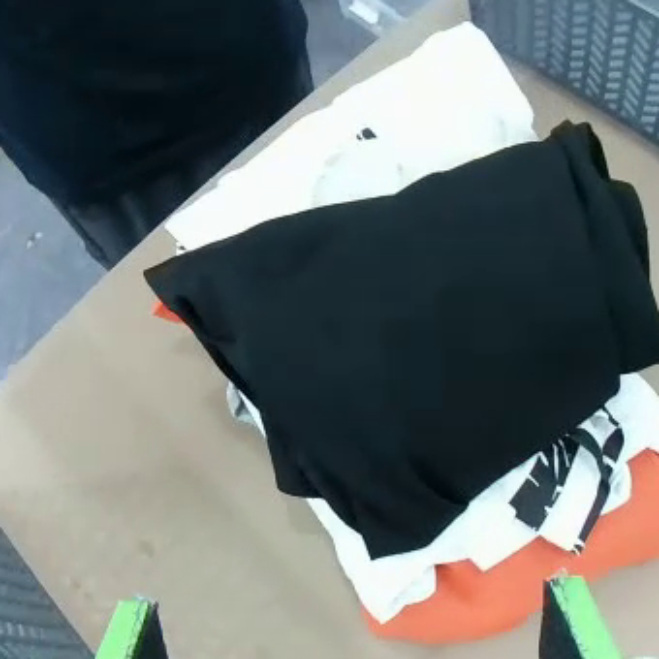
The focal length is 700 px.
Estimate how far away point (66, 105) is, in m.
0.57
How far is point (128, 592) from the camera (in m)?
0.43
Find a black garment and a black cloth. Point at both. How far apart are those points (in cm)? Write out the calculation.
Black garment: pixel (113, 225), depth ≈ 74.8 cm
Black cloth: pixel (415, 336), depth ≈ 27.5 cm
Difference in the image plane ≈ 33.2 cm
Depth difference = 74.8 − 27.5 = 47.3 cm
Total distance = √(difference in the image plane² + depth difference²) = √(33.2² + 47.3²) = 57.8 cm
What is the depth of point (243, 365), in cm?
28.4
